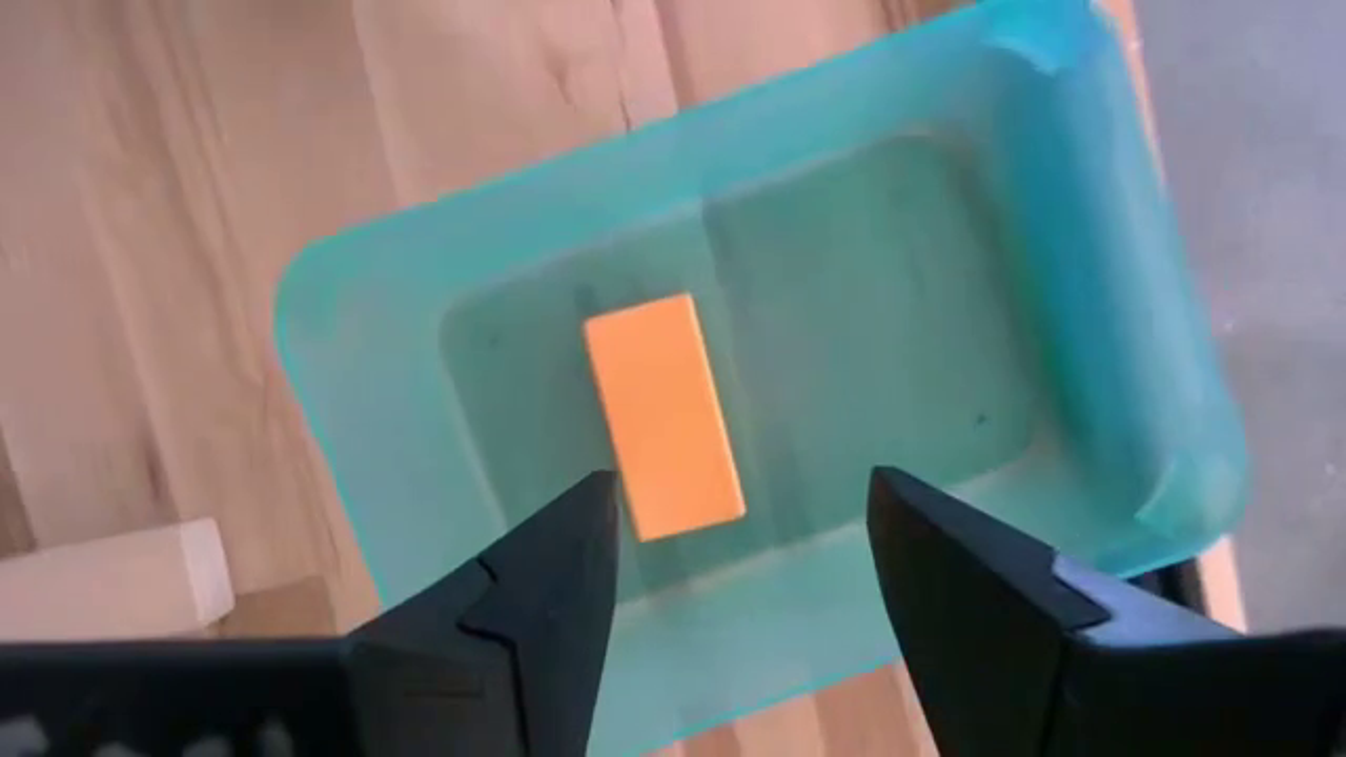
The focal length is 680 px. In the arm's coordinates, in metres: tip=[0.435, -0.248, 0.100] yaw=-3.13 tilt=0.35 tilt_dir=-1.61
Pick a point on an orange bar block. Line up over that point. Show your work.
Orange bar block: pixel (663, 413)
Going straight down, the gripper lands at: (723, 448)
Offset right in the picture: about -0.015 m
Offset up in the picture: about 0.009 m
Picture right, in the arm's axes = (cos(yaw), sin(yaw)) = (cos(-3.13), sin(-3.13)) = (-1.000, -0.012)
Picture up, in the arm's axes = (-sin(yaw), cos(yaw)) = (0.012, -1.000)
Move = offset right * picture right + offset up * picture up = -0.015 * (-1.000, -0.012) + 0.009 * (0.012, -1.000) = (0.015, -0.009) m
Goal = tip + move = (0.435, -0.248) + (0.015, -0.009) = (0.450, -0.257) m
Length of the move = sqrt(0.015^2 + (-0.009)^2) = 0.017 m
Lined up already (within 0.02 m)? 0.017 < 0.02, so yes
